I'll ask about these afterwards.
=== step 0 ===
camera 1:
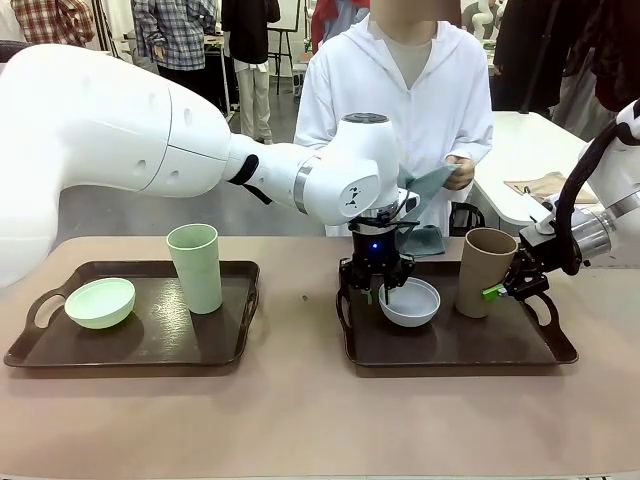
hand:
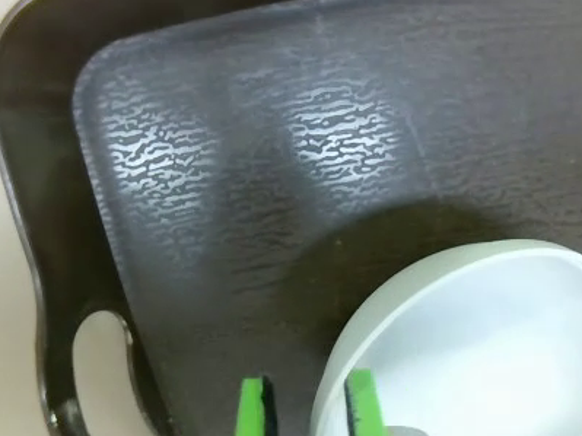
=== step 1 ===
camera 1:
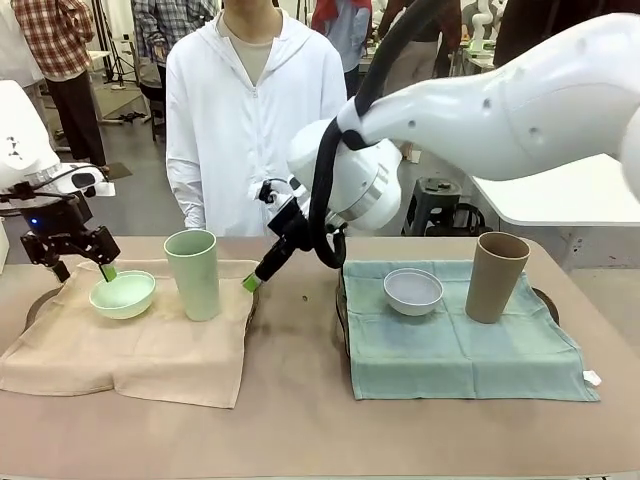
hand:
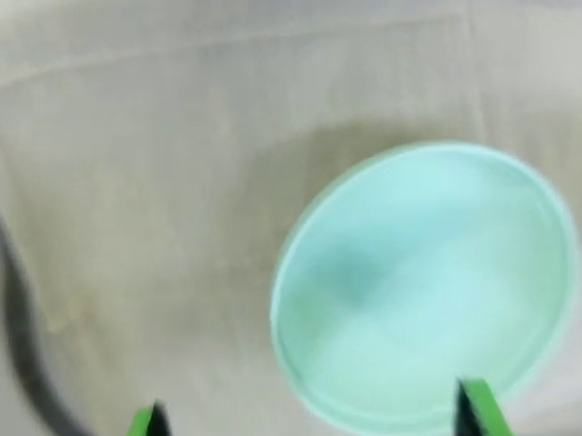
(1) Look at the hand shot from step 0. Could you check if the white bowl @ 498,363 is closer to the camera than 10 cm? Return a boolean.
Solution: False
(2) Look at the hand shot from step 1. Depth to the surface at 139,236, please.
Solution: About 20.6 cm
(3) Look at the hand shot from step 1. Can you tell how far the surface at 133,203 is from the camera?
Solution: About 20.1 cm
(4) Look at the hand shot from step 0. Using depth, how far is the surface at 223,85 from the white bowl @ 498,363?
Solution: About 13.2 cm
